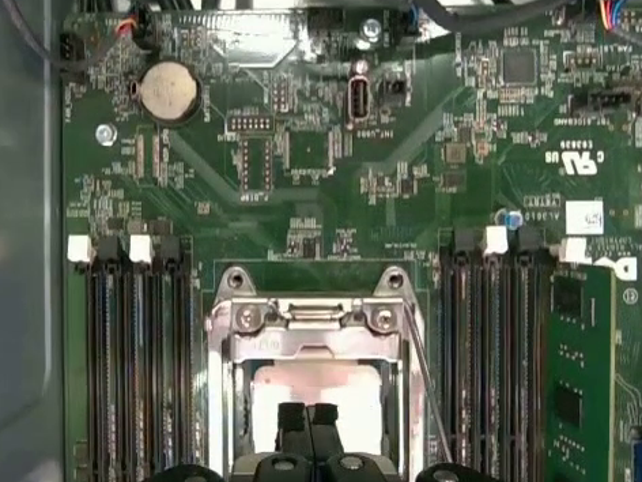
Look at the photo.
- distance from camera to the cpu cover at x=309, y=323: 0.186 meters
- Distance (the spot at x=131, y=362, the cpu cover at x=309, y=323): 0.065 meters
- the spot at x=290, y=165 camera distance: 0.189 meters
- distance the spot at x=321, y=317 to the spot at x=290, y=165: 0.054 meters
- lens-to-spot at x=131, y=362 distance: 0.188 meters
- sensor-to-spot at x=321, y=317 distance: 0.186 meters
